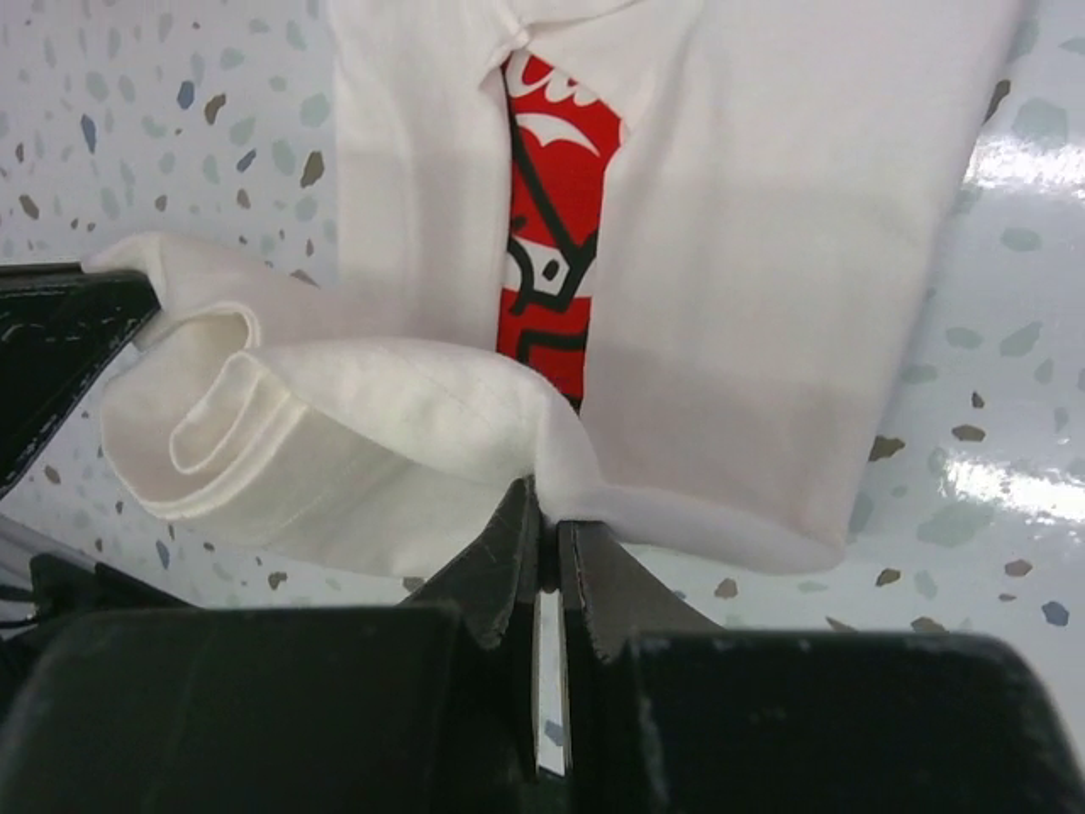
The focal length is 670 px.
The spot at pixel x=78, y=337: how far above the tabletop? 0.154m.
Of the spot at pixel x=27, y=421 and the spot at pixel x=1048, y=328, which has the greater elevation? The spot at pixel x=27, y=421.
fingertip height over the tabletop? 0.145m.
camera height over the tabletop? 0.272m.
